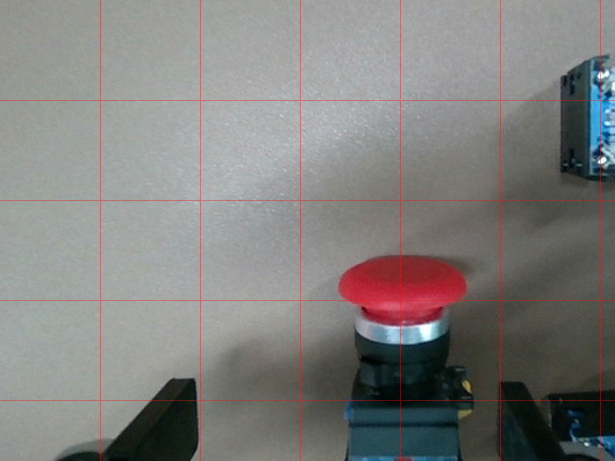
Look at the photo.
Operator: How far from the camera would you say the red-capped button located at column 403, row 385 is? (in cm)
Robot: 15.0 cm
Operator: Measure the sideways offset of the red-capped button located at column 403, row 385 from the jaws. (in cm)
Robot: Right 1.7 cm
